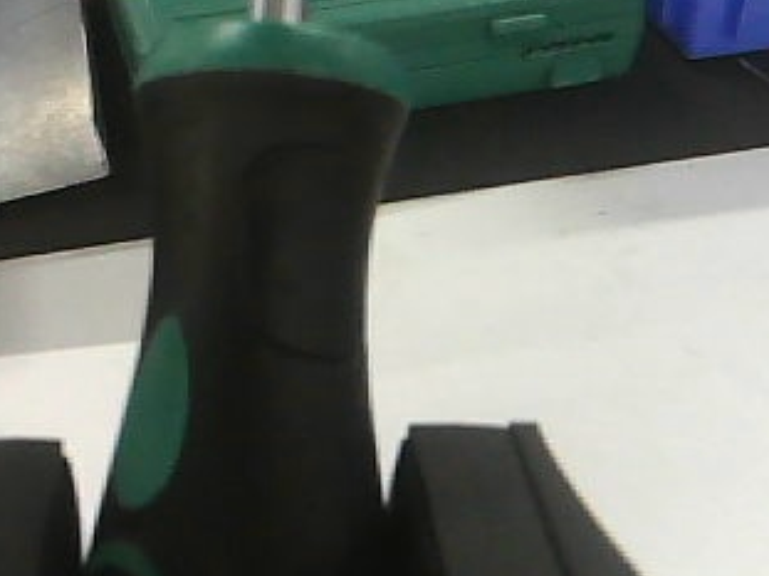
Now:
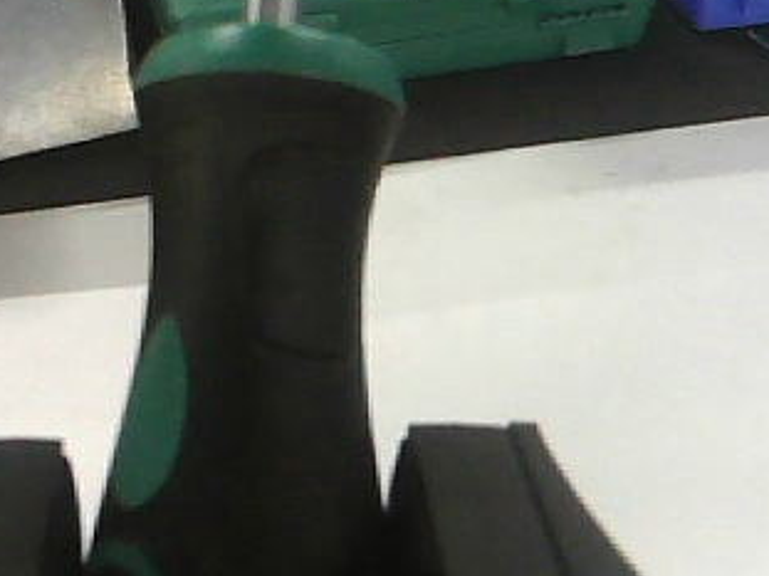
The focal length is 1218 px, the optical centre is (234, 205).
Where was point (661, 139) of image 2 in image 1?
[652, 174]
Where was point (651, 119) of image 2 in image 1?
[642, 153]
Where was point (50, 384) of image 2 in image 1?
hidden
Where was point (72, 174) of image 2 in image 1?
[36, 221]
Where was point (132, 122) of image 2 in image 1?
[98, 170]
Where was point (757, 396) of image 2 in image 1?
[764, 459]
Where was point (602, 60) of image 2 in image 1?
[589, 91]
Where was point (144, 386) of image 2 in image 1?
on the gripper
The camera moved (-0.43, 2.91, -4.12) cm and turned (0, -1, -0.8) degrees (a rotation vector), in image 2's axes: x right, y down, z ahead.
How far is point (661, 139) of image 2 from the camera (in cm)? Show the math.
Same point in image 1: (652, 174)
Lens distortion: small
Corrected for the turn = (652, 174) rotated by (0, 1, 0.8) degrees = (676, 180)
Disparity in y = 180 − 139 = 41 px
Pixels from centre = 180 − 205 = -25 px
Depth = (focal length × move down − pixels from centre × move ahead) ÷ disparity = (1218 × 2.91 − (-25) × (-4.12)) ÷ 41 = (3544.38 − 103) ÷ 41 = 3441.38 ÷ 41 = 83.9 cm
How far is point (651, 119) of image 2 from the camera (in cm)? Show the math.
Same point in image 1: (642, 153)
Lens distortion: small
Corrected for the turn = (642, 153) rotated by (0, 1, 0.8) degrees = (666, 159)
Disparity in y = 159 − 119 = 40 px
Pixels from centre = 159 − 205 = -46 px
Depth = (focal length × move down − pixels from centre × move ahead) ÷ disparity = (1218 × 2.91 − (-46) × (-4.12)) ÷ 40 = (3544.38 − 189.52) ÷ 40 = 3354.86 ÷ 40 = 83.9 cm
